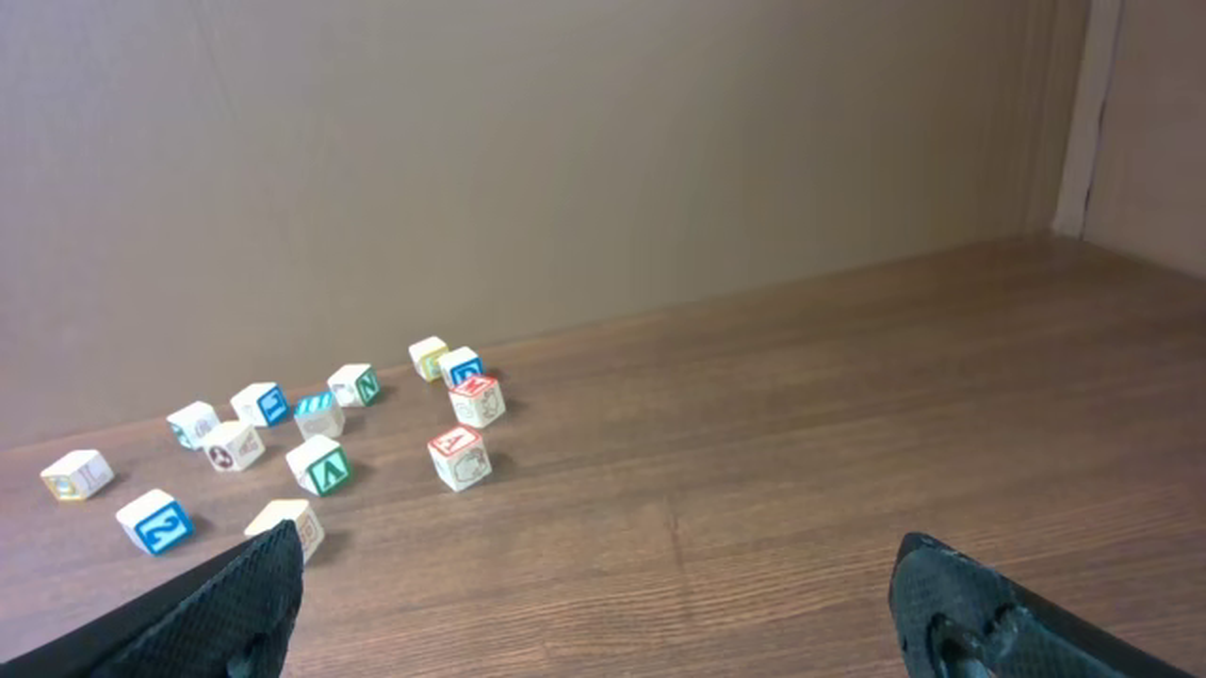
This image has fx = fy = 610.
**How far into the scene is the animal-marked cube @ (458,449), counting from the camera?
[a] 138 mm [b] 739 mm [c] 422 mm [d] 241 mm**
[c] 422 mm

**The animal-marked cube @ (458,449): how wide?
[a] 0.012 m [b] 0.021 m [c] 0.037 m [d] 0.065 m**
[c] 0.037 m

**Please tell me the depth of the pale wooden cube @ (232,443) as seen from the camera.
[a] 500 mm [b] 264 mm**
[a] 500 mm

